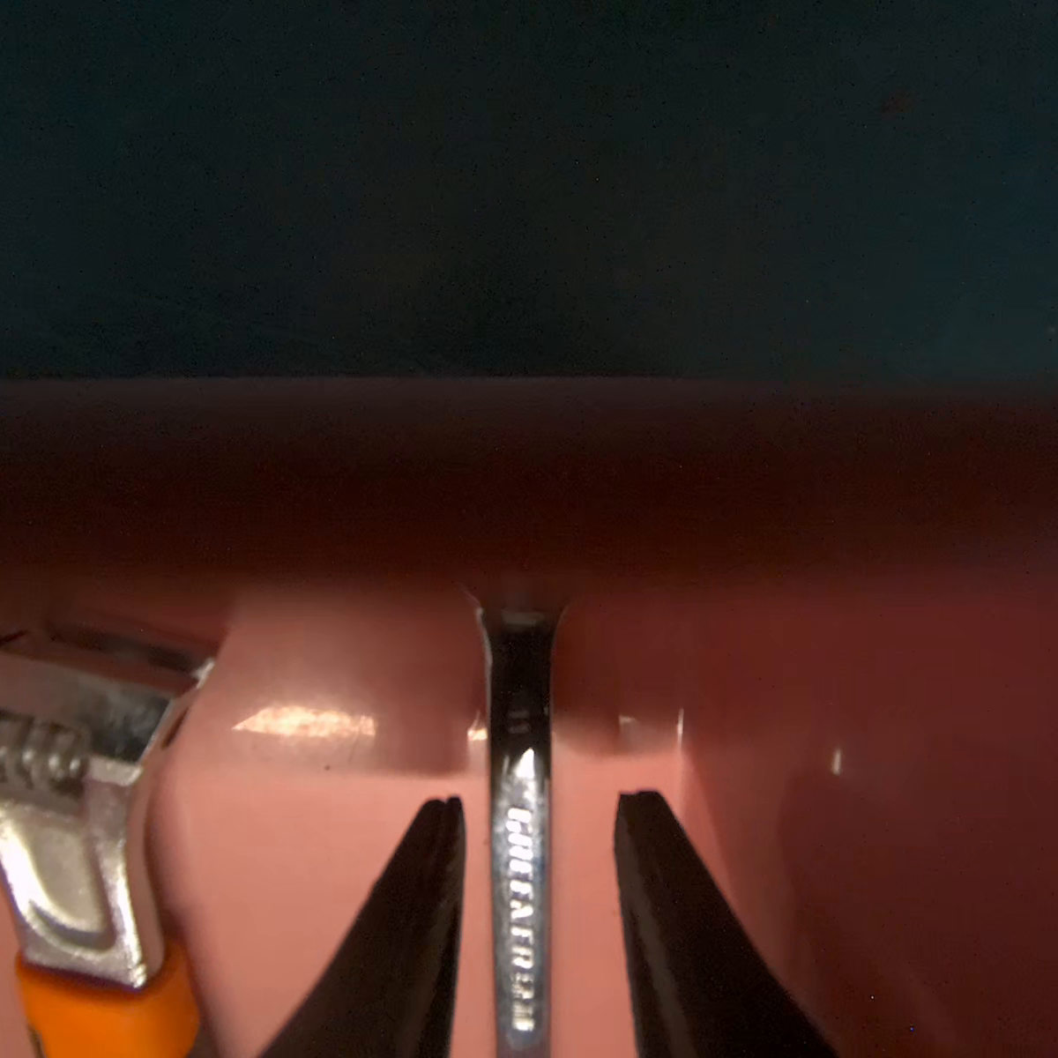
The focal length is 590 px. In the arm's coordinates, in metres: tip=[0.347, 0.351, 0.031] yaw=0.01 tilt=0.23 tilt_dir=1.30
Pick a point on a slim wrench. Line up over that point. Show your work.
Slim wrench: at (518, 868)
Spot straight below the gripper: (548, 820)
Offset right in the picture ≈ -0.005 m
Offset up in the picture ≈ -0.009 m
Picture right, in the arm's axes = (cos(yaw), sin(yaw)) = (cos(0.01), sin(0.01)) = (1.000, 0.010)
Picture up, in the arm's axes = (-sin(yaw), cos(yaw)) = (-0.010, 1.000)
Move = offset right * picture right + offset up * picture up = -0.005 * (1.000, 0.010) + (-0.009) * (-0.010, 1.000) = (-0.005, -0.009) m
New position = tip + move = (0.347, 0.351) + (-0.005, -0.009) = (0.342, 0.342) m
Distance to move = sqrt((-0.005)^2 + (-0.009)^2) = 0.010 m
Lined up to begin with (within 0.02 m)? 0.010 < 0.02, so yes
